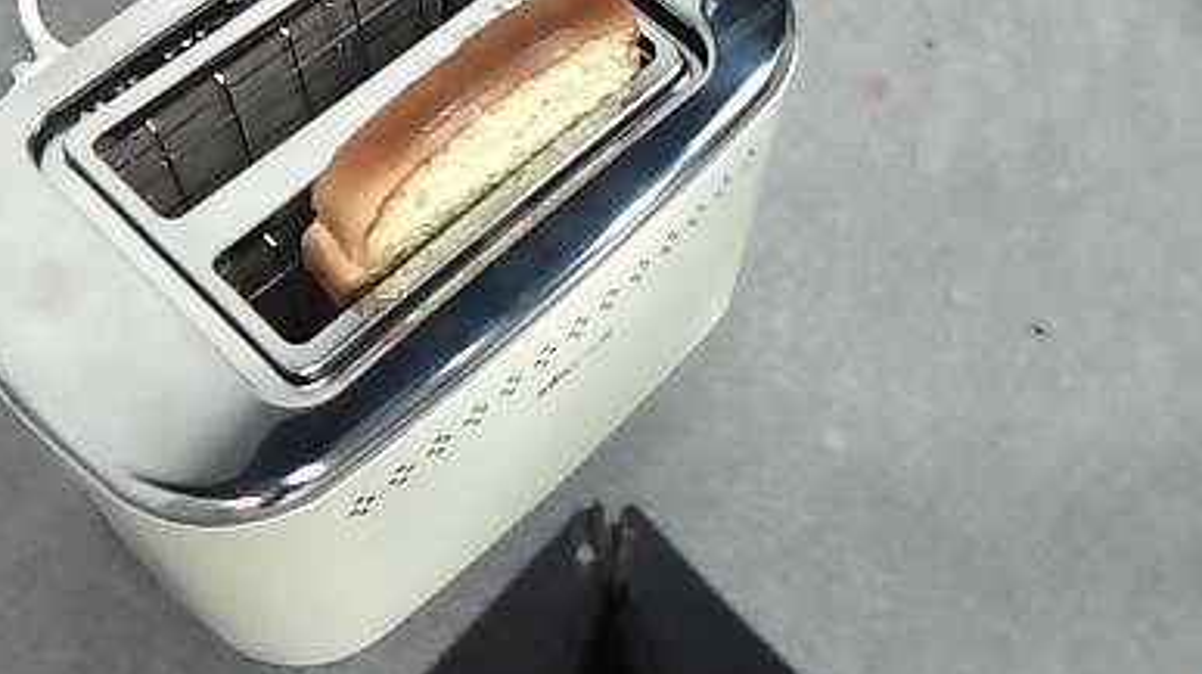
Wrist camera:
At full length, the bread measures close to 10.9 cm.
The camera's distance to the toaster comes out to 34.7 cm.
